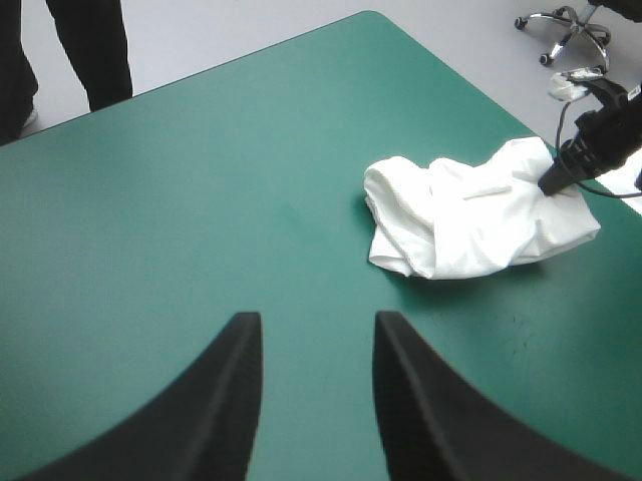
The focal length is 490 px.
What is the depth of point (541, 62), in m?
2.31
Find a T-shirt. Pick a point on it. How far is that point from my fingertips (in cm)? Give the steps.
Where the fingertips would meet: at (323, 345), depth: about 12.0 cm
T-shirt: at (471, 221), depth: about 56.0 cm
Forward = object depth - fingertip depth = 56.0 - 12.0 = 44.0 cm
Right of the fingertips: about 17.3 cm
Down from the fingertips: about -2.5 cm
Total distance = sqrt(forward^2 + right^2 + down^2) = sqrt(44.0^2 + 17.3^2 + (-2.5)^2) = 47.3 cm
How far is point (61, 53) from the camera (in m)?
1.72
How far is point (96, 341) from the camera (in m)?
0.48
